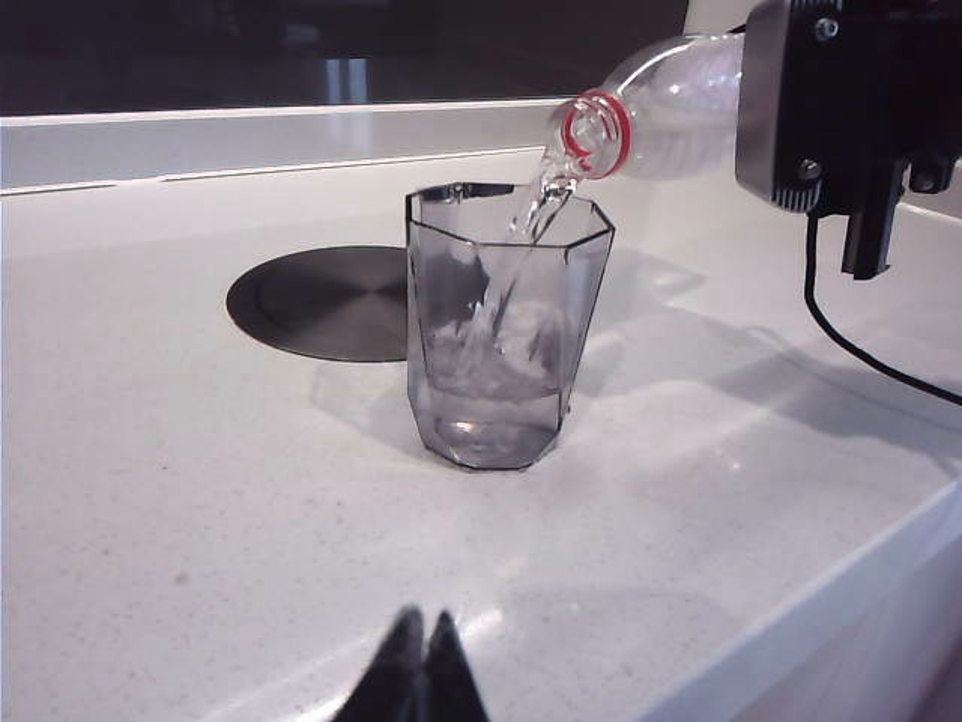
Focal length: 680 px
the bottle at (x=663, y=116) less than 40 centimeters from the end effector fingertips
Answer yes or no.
Yes.
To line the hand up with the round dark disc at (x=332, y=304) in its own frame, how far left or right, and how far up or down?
91 millimeters left, 89 millimeters down.
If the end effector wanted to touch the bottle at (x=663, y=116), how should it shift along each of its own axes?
73 millimeters right, 34 millimeters up, 215 millimeters forward.
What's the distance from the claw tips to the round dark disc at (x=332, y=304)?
336 millimeters.
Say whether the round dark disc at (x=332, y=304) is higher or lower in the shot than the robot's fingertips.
Higher.
